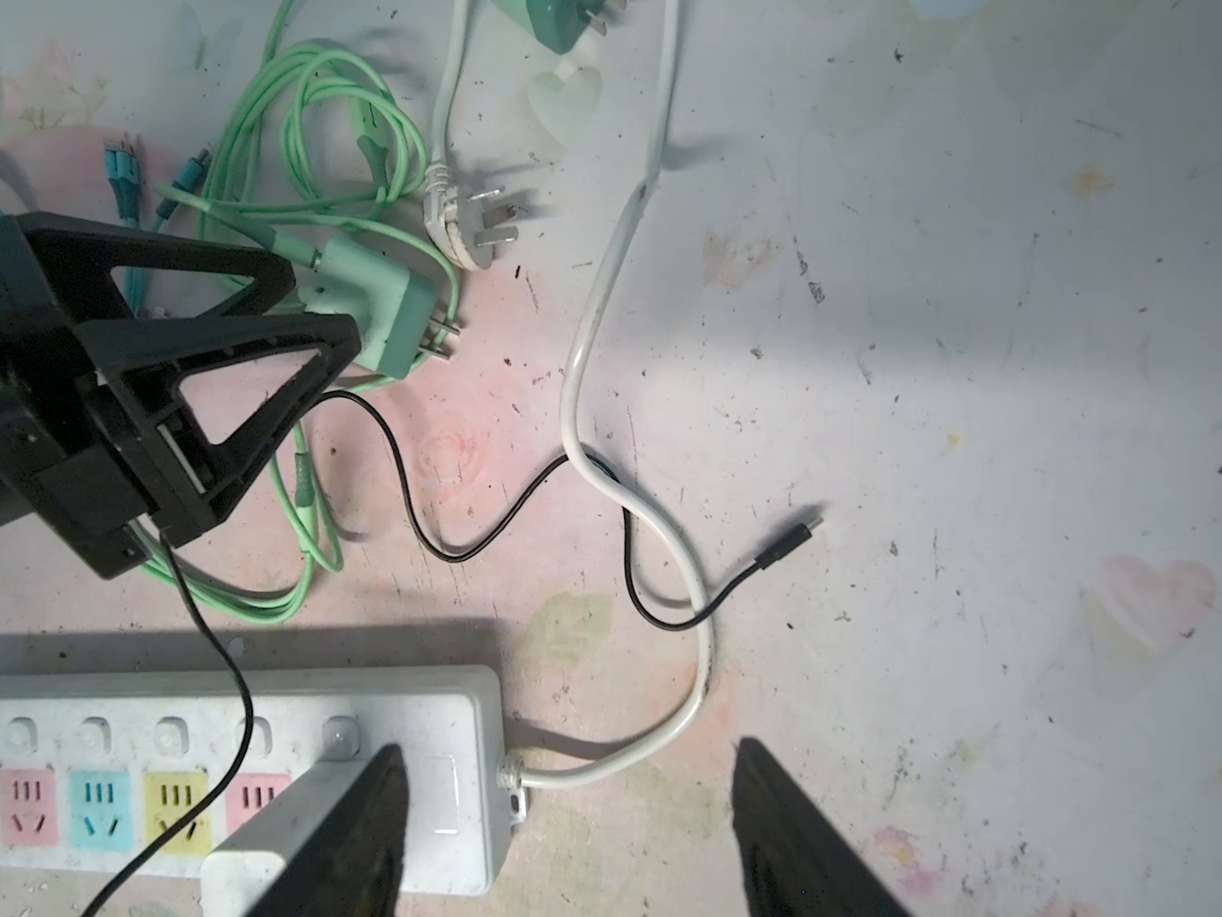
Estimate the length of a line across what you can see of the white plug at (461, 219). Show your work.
Physical span ≈ 4.0 cm
Endpoints: (423, 203), (511, 241)
Span in the image = sqrt((511 - 423)^2 + (241 - 203)^2) = 96 px
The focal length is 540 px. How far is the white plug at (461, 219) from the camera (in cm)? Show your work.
Distance from the camera = focal length * physical span / span in the image = 540 * 4.0 / 96 = 22.5 cm
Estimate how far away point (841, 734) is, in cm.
21.6
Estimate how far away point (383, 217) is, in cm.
25.3
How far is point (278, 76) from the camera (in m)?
0.262
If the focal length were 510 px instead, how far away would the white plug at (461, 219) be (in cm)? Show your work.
Distance from the camera = focal length * physical span / span in the image = 510 * 4.0 / 96 = 21.2 cm
